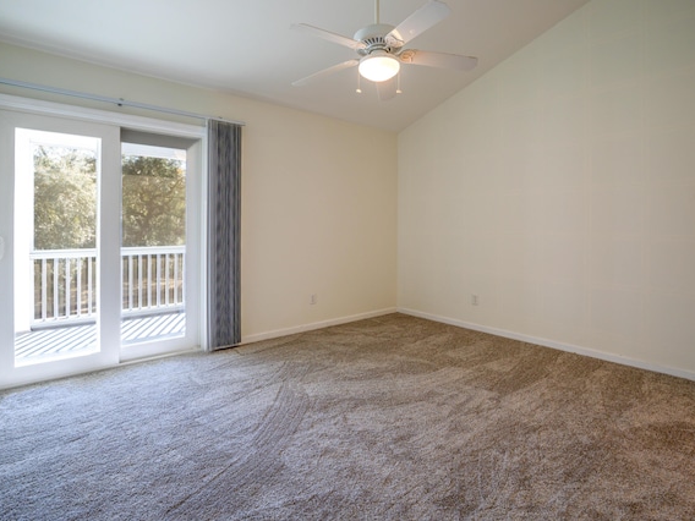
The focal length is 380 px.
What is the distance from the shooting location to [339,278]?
16.7 ft

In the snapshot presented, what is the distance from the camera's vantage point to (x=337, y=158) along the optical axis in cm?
497

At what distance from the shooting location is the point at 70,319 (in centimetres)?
448

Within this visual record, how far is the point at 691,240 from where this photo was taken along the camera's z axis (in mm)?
3070

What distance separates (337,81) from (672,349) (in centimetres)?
403

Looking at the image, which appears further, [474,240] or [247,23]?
[474,240]

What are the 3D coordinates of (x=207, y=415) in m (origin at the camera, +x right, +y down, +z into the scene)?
(-0.96, 1.06, 2.63)

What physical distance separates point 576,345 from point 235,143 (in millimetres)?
4054

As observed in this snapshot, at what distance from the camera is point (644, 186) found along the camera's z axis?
3319mm

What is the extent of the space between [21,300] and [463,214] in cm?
494

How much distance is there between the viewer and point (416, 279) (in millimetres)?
5495

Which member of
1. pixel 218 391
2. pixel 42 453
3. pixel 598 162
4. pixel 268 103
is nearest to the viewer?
pixel 42 453

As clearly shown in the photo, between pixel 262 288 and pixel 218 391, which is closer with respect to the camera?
pixel 218 391

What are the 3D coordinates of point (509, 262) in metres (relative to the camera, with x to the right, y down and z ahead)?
(1.88, 0.02, 4.35)

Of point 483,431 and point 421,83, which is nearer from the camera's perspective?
point 483,431

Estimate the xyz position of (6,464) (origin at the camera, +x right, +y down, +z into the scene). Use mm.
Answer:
(-1832, 1097, 2096)

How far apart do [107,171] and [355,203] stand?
286 centimetres

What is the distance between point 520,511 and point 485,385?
1433 mm

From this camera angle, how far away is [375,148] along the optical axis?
17.7 ft

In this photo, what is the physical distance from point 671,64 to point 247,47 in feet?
11.9

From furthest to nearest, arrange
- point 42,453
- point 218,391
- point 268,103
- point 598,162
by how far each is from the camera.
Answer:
point 268,103 > point 598,162 > point 218,391 > point 42,453

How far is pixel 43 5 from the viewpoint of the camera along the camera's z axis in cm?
261

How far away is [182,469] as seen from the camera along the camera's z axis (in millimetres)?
2028
